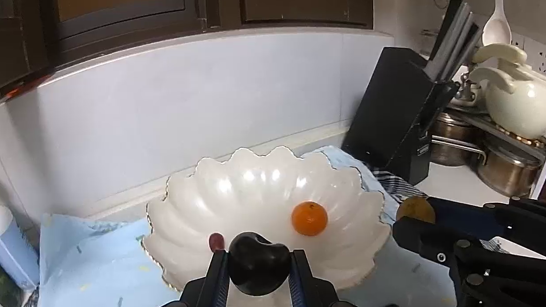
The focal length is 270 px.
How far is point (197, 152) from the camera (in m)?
0.413
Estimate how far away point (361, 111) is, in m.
0.459
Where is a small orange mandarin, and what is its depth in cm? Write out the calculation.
Position in the image: (309, 218)
Endpoints: (291, 218), (327, 218)
Span in pixels = 327 - 291 = 36 px
True span ≈ 4.7 cm
Depth = focal length * true span / span in pixels = 270 * 4.7 / 36 = 35.2 cm
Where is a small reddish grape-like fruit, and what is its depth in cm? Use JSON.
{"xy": [216, 242], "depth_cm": 33.4}
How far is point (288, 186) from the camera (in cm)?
41.5
